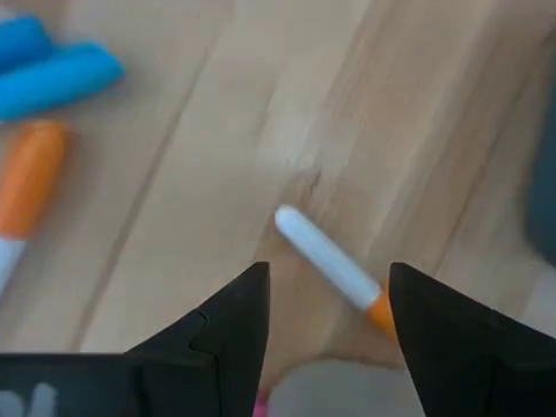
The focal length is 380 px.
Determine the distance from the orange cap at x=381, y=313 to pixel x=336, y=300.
The direct distance between the orange cap at x=381, y=313 and pixel x=336, y=300 works out to 1.9 centimeters.
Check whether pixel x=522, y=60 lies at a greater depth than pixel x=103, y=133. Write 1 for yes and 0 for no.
1
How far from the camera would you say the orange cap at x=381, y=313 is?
The estimated depth of the orange cap at x=381, y=313 from the camera is 14.5 centimeters.
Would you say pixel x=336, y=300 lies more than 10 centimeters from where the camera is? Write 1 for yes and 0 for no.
1
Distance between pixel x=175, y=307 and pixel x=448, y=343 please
The 3D distance between pixel x=175, y=307 and pixel x=448, y=343 comes to 10.0 centimeters.
